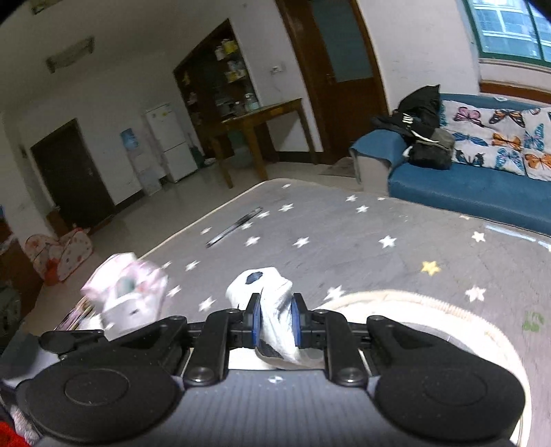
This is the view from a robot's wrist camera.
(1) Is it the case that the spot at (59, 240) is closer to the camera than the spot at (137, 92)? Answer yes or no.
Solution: Yes.
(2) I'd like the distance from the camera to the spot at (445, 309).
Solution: I'd estimate 0.24 meters.
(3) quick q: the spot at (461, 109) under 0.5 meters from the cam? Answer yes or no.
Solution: No.
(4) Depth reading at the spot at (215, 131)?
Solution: Roughly 2.53 meters.
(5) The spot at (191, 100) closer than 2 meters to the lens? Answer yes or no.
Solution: No.
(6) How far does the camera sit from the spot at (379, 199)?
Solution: 0.48 meters from the camera.
